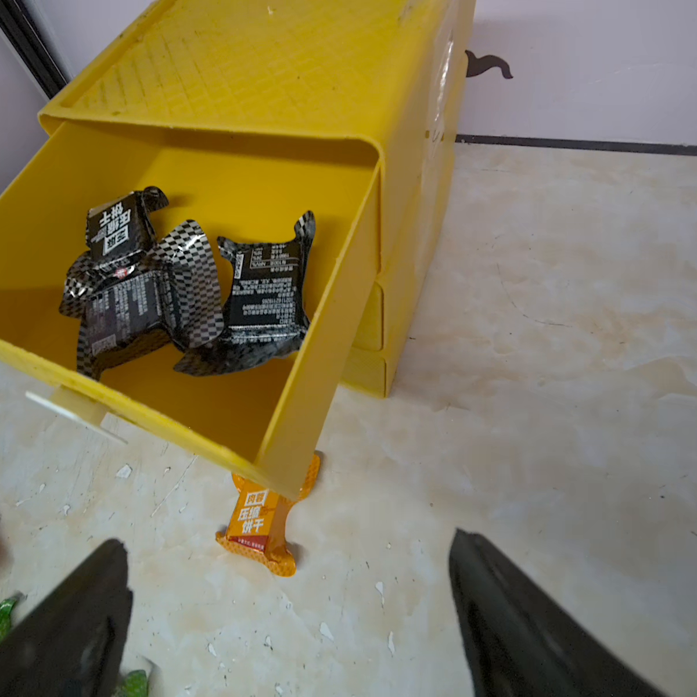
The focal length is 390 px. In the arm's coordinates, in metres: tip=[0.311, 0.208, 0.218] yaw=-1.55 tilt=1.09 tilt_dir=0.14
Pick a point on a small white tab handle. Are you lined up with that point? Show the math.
Small white tab handle: pixel (67, 402)
Going straight down, the gripper lands at: (361, 603)
Gap right in the image ≈ -0.086 m
Gap up in the image ≈ 0.049 m
Image right, in the arm's axes = (cos(yaw), sin(yaw)) = (cos(-1.55), sin(-1.55)) = (0.021, -1.000)
Image up, in the arm's axes = (-sin(yaw), cos(yaw)) = (1.000, 0.021)
Move = gap right * image right + gap up * image up = -0.086 * (0.021, -1.000) + 0.049 * (1.000, 0.021) = (0.047, 0.087) m
Target = tip + move = (0.311, 0.208) + (0.047, 0.087) = (0.358, 0.295) m
Length of the move = sqrt(0.047^2 + 0.087^2) = 0.099 m
Lined up (within 0.02 m)? 0.099 >= 0.02, so no
